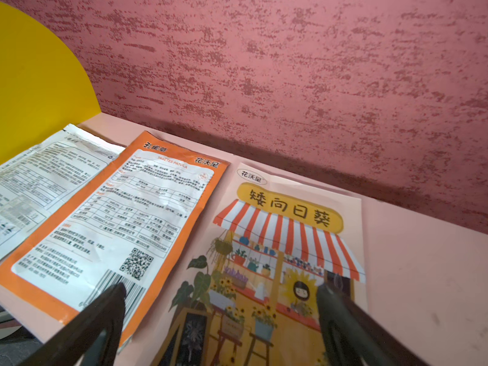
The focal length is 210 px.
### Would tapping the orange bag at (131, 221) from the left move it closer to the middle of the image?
yes

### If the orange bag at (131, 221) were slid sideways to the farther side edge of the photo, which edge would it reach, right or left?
right

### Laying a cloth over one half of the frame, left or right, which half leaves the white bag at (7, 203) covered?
left

